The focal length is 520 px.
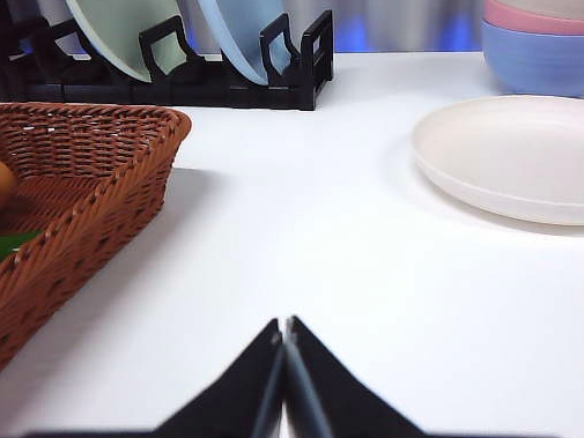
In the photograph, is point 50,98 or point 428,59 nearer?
point 50,98

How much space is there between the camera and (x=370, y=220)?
36.4 cm

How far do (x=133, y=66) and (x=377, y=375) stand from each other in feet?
1.51

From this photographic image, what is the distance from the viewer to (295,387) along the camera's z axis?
10.8cm

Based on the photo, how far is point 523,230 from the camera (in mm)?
342

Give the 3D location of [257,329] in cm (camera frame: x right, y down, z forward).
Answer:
(-1.9, 5.9, 27.7)

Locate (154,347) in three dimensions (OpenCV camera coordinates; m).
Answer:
(-0.072, 0.067, 0.269)

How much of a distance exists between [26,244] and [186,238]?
0.12 metres

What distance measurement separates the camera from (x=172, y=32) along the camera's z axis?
0.65m

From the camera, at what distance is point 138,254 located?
34.2cm

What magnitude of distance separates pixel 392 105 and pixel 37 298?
1.333 ft

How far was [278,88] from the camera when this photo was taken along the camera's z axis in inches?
21.90

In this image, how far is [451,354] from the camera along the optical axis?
0.836 feet

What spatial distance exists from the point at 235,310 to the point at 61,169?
21.7cm

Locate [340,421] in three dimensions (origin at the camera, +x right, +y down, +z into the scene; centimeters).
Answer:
(0.8, 3.2, 8.2)

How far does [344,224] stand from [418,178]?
88 millimetres

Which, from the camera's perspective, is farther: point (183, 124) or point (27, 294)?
point (183, 124)

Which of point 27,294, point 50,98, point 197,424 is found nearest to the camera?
point 197,424

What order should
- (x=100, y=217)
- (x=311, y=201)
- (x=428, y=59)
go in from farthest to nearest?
1. (x=428, y=59)
2. (x=311, y=201)
3. (x=100, y=217)

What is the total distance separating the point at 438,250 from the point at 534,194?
0.10 meters

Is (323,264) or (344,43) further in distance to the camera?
(344,43)

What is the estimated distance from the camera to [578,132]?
44.7 cm

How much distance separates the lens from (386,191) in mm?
398
